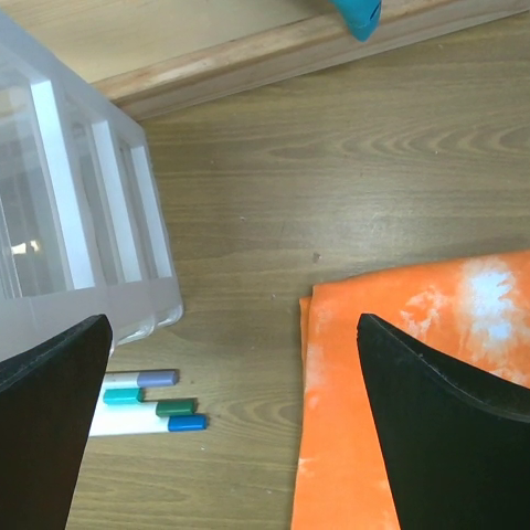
The marker at (149,378) is located 9.1 inches from the end effector's fingertips.
Depth-wise, along the approach, the small blue-capped bottle at (364,19) lies in front of the fingers by 8.1 inches.
The remaining forward travel before the fingers are even with the orange cloth at (487,309) is 3.4 inches.
Laterally, the orange cloth at (487,309) lies away from the gripper tips by 6.7 inches right.
The side-to-side move that centers the gripper on the small blue-capped bottle at (364,19) is 3.1 inches right.
